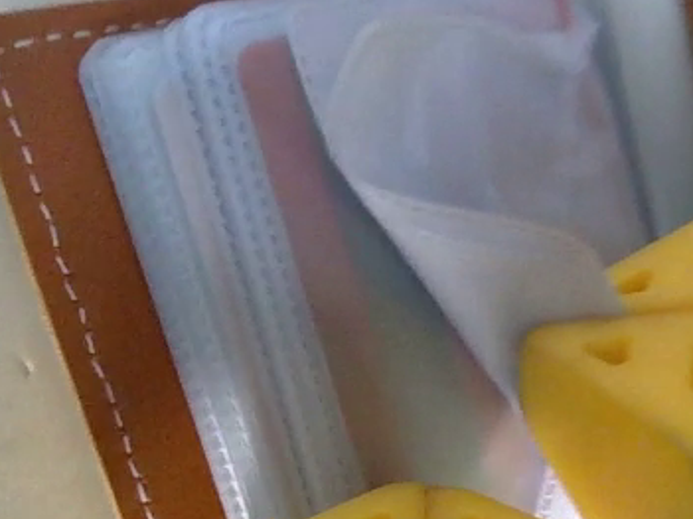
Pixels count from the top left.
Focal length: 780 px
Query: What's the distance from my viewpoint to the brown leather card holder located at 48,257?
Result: 8.6cm.
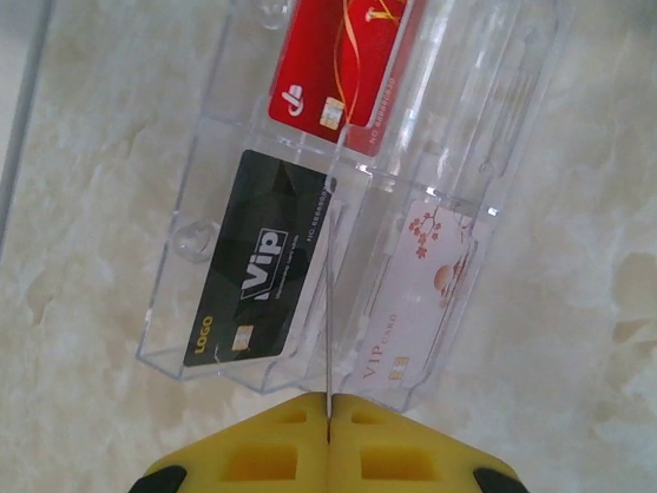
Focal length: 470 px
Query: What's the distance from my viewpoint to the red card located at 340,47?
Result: 17.1cm.
